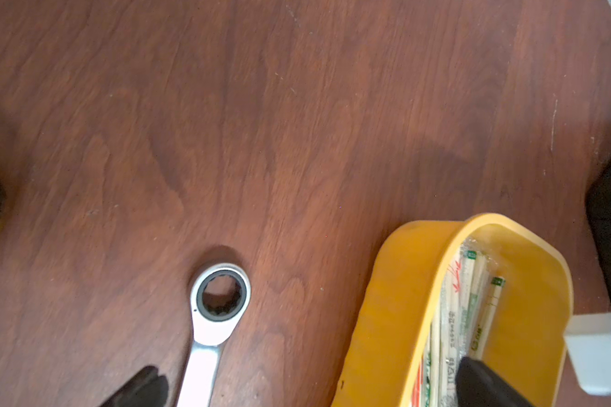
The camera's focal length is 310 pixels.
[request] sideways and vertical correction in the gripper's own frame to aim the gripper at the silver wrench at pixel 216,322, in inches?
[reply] left 2.0 in, down 1.6 in
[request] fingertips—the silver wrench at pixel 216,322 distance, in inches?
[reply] 3.3 in
